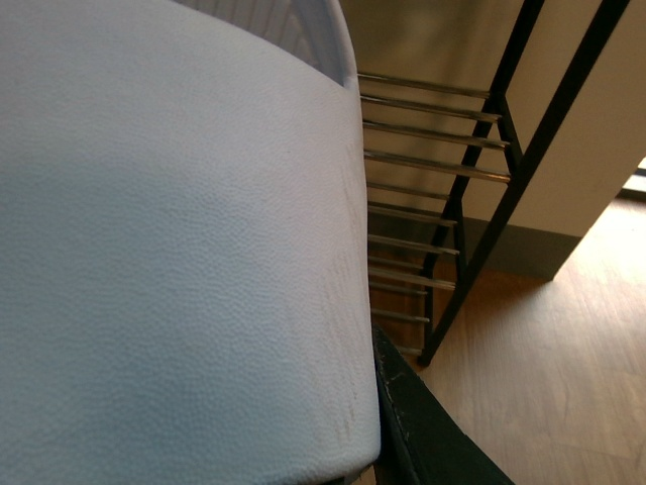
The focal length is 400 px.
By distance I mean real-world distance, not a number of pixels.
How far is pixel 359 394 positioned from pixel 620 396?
73.7cm

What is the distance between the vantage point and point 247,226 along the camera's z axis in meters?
0.061

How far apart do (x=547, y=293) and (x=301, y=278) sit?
81.1cm

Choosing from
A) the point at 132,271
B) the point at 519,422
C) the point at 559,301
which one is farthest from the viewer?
the point at 559,301

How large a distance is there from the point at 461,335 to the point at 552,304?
204 millimetres

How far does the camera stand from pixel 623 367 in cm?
65.0

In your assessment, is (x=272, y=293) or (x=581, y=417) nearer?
(x=272, y=293)

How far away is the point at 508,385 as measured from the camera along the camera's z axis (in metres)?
0.614

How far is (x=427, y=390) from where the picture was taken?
0.238 ft

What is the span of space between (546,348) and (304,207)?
727 millimetres

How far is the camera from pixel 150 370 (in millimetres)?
55

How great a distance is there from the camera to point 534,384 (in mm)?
618

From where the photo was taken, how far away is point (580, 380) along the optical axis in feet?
2.061

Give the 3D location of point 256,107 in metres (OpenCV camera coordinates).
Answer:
(-0.011, -0.023, 0.065)

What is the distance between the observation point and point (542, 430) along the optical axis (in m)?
0.570

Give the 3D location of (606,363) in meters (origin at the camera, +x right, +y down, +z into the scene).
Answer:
(0.464, 0.190, 0.653)
